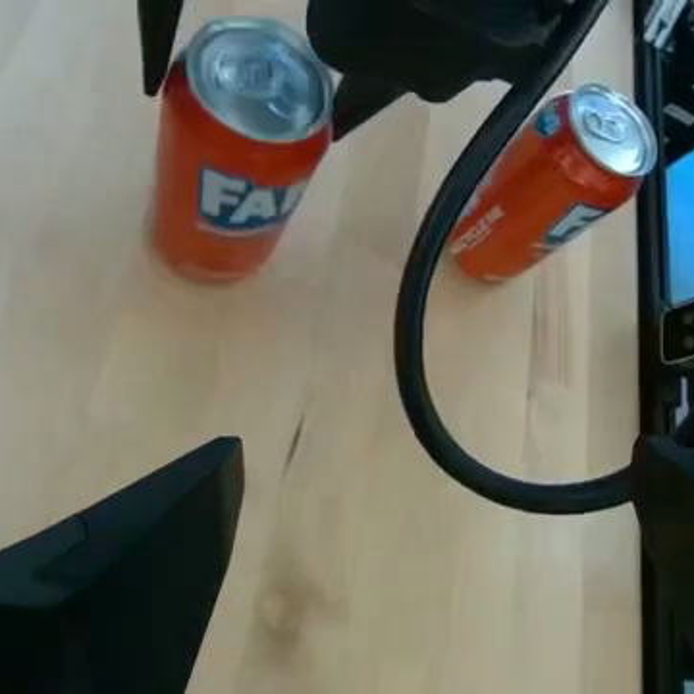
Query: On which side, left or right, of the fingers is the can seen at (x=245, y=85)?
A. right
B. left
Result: B.
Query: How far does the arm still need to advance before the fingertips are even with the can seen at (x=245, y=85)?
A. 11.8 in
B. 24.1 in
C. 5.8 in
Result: C.
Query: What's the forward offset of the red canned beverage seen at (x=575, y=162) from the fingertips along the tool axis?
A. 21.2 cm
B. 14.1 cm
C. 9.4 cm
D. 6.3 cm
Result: A.
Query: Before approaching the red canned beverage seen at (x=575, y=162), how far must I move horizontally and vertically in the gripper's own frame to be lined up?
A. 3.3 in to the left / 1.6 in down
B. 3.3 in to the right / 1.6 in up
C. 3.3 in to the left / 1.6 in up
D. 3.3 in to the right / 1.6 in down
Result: B.
